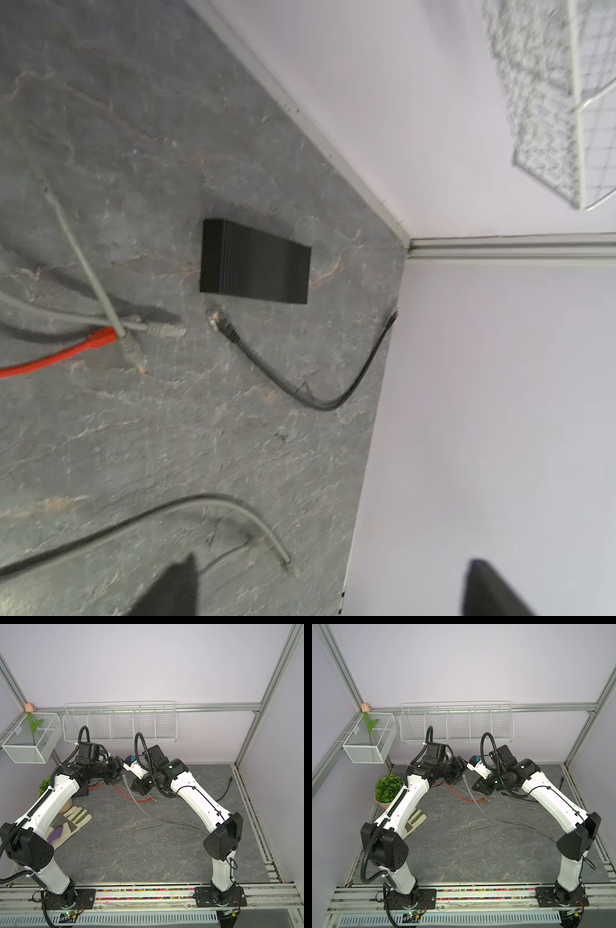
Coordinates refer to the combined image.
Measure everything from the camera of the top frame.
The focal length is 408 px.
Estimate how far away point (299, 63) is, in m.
0.44
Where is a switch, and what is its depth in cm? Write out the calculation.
Position in the image: (255, 262)
Edge pixels: (250, 298), (258, 230)
Apparent size = √((258 − 250)² + (298 − 230)²) = 68 px
Physical size ≈ 6.6 cm
Depth = focal length × physical size / apparent size = 408 × 6.6 / 68 = 39.6 cm
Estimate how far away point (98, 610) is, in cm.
35.3
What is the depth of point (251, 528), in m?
0.51
